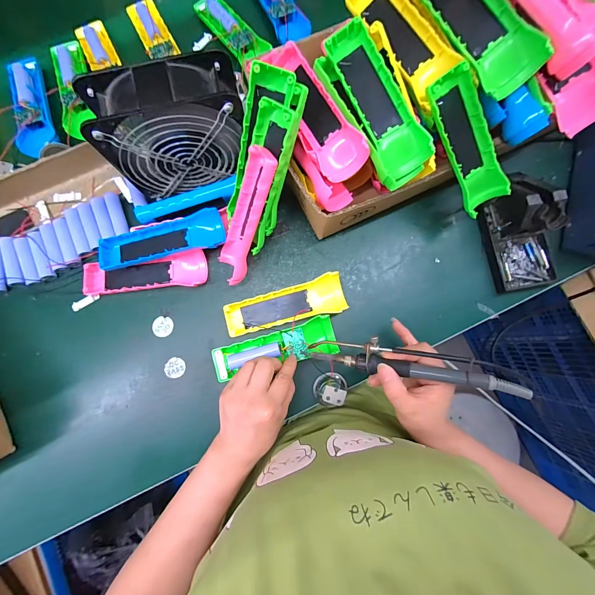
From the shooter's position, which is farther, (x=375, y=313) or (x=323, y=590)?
(x=375, y=313)

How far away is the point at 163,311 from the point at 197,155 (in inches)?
7.90

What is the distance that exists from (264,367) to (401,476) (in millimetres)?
148

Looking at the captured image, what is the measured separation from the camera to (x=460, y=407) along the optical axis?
3.359ft

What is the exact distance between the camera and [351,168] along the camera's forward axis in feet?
0.99

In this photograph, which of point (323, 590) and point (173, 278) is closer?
point (323, 590)

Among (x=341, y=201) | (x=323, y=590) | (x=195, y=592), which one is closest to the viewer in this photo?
(x=323, y=590)

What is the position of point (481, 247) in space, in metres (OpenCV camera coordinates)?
(0.256, -0.070, 0.388)

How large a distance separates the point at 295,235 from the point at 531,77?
28.7 centimetres

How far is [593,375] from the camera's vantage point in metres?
0.65

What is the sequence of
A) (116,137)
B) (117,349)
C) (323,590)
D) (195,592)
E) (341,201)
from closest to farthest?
1. (323,590)
2. (195,592)
3. (116,137)
4. (341,201)
5. (117,349)

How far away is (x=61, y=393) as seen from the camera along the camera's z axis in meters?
0.37

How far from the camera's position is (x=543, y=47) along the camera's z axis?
0.25m

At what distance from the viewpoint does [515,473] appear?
0.959 feet

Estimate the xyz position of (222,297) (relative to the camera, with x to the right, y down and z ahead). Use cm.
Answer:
(-10.2, 0.0, 37.7)

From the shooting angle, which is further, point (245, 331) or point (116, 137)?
point (245, 331)

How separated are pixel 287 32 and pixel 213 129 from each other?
269mm

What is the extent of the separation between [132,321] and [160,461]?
0.18 meters

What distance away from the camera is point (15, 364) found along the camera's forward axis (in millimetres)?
369

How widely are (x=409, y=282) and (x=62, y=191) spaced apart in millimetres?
494

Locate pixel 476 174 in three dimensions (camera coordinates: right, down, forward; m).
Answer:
(0.212, -0.145, 0.330)

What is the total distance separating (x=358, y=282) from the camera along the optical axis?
1.254ft

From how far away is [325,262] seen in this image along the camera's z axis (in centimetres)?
38.5
